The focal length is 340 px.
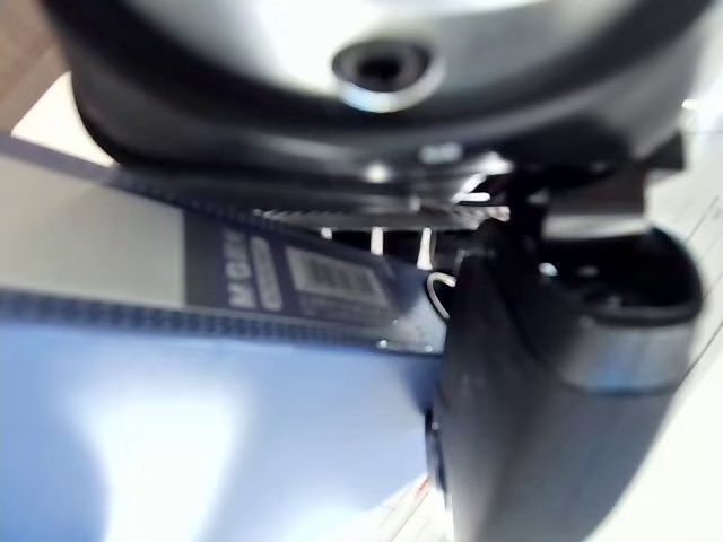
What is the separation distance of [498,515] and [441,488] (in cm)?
1.9

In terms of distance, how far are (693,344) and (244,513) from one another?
99mm

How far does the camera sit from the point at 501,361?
0.051 m

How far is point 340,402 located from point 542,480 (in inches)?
1.61

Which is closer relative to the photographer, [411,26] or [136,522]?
[411,26]

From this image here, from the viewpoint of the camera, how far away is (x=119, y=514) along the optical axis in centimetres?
6.4

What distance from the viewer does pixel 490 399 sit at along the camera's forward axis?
54 millimetres

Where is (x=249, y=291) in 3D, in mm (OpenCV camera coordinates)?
(-24, 0, 65)

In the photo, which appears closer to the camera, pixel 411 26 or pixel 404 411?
pixel 411 26

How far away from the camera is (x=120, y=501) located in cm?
6.2

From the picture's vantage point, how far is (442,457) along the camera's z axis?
0.073 meters

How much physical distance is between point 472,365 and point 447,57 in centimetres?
4.5

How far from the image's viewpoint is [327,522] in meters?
0.108

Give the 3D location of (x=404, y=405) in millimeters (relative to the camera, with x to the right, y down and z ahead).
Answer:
(7, 29, 86)

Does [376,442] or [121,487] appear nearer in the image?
[121,487]

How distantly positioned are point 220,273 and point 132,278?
1.5 cm

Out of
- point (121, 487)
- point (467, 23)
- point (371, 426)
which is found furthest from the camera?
point (371, 426)

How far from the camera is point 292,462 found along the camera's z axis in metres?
0.082

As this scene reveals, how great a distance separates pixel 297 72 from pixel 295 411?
0.198 feet

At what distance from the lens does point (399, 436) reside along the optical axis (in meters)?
0.095

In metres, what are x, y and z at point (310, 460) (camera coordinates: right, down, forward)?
(-0.016, 0.042, 0.085)

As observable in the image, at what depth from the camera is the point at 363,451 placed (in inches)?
3.62

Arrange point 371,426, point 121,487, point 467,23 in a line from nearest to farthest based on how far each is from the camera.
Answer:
point 467,23, point 121,487, point 371,426
